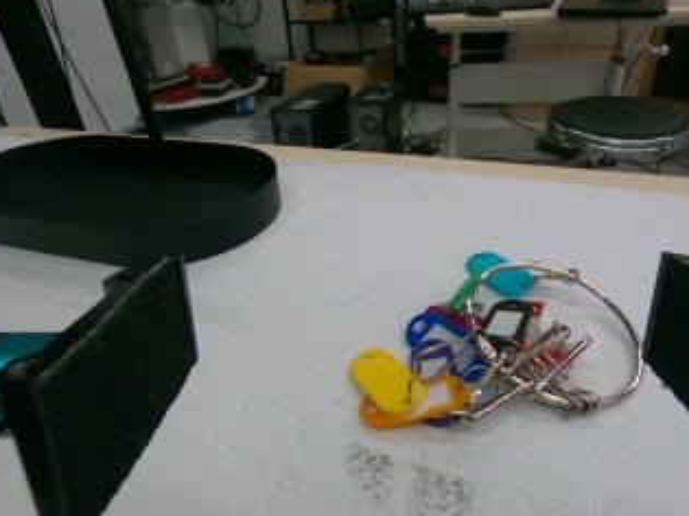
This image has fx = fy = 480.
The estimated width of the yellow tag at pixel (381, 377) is 22 mm.
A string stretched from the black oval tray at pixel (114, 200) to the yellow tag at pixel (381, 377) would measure 312 mm.
